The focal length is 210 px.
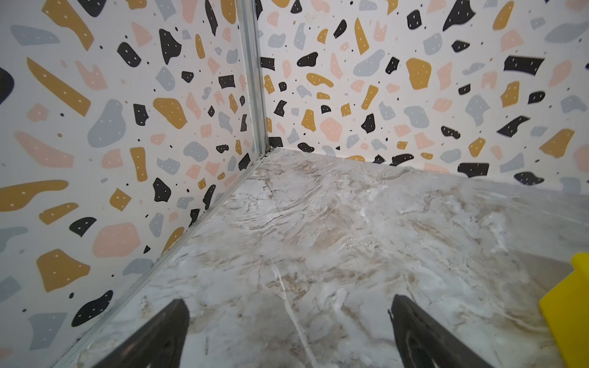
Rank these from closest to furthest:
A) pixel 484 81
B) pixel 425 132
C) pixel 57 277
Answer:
pixel 57 277 < pixel 484 81 < pixel 425 132

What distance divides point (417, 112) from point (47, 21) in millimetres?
579

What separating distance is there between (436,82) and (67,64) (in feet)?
1.894

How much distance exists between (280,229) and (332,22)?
406 mm

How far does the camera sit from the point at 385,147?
1.702ft

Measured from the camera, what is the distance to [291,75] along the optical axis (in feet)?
1.661

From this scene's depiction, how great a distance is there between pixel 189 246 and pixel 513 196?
0.605m

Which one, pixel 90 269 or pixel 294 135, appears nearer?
pixel 90 269

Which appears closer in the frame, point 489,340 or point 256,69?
point 489,340

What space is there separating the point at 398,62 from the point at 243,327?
1.690 feet

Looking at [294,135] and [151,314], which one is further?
[294,135]

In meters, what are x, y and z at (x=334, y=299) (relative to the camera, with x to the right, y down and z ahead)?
(0.055, 0.124, 0.259)

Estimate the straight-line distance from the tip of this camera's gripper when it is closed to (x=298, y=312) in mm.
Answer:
176

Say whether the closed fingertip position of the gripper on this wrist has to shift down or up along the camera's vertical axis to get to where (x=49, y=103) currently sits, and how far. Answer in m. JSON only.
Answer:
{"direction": "up", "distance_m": 0.141}

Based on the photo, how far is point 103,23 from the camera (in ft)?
0.818

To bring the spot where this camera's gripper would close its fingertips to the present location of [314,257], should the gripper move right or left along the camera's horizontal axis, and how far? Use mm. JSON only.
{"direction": "right", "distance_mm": 37}

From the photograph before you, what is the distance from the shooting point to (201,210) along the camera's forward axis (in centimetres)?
45.3

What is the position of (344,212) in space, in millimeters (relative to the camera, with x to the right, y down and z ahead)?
(100, 32, 380)

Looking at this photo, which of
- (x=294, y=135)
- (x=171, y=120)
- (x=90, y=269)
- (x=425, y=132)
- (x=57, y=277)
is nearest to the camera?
(x=57, y=277)

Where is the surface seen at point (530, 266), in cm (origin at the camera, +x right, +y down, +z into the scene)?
(33.2, 9.3, 28.6)

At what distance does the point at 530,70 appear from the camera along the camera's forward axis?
364 millimetres

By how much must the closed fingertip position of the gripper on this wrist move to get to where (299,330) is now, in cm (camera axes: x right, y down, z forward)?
(1.1, 9.4, 14.0)

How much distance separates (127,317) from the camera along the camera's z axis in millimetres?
252

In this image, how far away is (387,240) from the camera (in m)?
0.327

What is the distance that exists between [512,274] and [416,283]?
5.21 inches

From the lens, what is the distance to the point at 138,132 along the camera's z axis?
1.009 ft

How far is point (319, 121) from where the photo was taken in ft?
1.778
